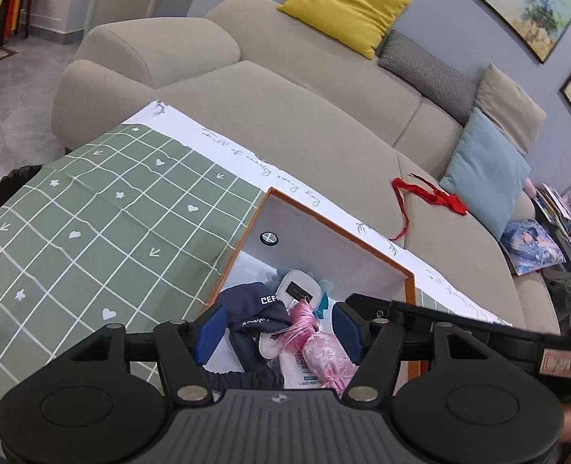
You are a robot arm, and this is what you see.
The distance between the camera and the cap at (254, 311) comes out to 30.7 cm.
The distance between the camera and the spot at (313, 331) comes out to 30.9 cm.
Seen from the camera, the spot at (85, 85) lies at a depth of 53.8 cm.
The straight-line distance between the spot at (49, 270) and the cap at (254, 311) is 23.8 cm.
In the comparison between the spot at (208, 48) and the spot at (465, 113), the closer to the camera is the spot at (208, 48).
